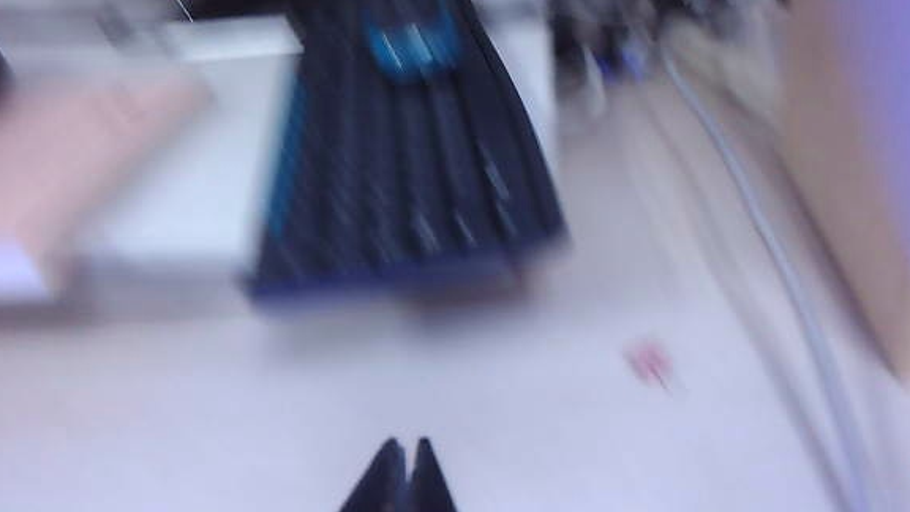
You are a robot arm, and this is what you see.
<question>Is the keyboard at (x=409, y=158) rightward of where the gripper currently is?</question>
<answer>no</answer>
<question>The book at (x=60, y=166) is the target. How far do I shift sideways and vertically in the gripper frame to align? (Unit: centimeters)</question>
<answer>left: 25.6, down: 14.8</answer>
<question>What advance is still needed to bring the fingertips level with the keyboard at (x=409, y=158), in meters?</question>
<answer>0.260</answer>
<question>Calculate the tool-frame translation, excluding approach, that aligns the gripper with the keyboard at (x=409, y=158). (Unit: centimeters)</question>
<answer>left: 3.3, down: 10.8</answer>
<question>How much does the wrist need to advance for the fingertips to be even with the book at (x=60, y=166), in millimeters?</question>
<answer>313</answer>
